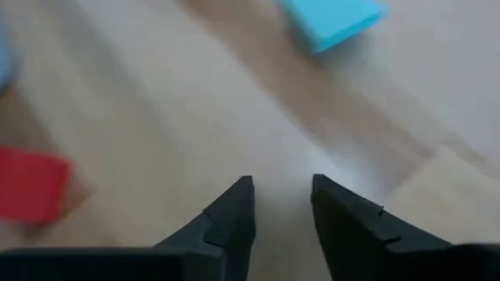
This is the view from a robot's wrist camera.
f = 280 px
From the viewpoint of someone standing in front of the camera but facing away from the lens, on which side, right or left, does the teal block seen at [331, 14] sit relative to the red block seen at [22, 184]?
right
From the camera's viewpoint, would 'go right of the teal block seen at [331, 14]' be a good hint for finding the red block seen at [22, 184]?
no
If the image is covered over from the top downward, is the red block seen at [22, 184] hidden before the teal block seen at [331, 14]?
no
